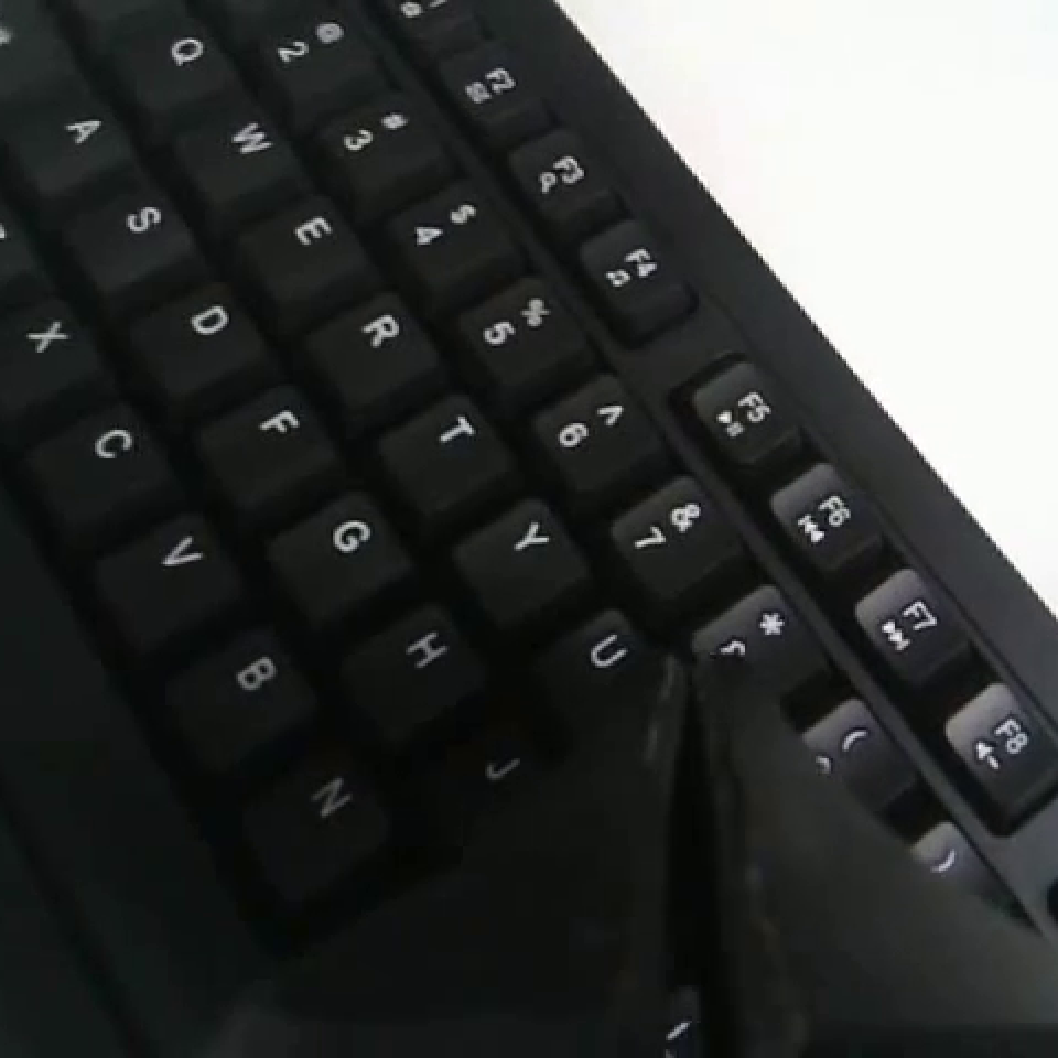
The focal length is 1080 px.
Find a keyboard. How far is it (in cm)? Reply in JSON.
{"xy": [402, 413], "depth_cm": 15.2}
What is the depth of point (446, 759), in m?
0.137
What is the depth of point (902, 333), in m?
0.185
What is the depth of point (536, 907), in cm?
6.6
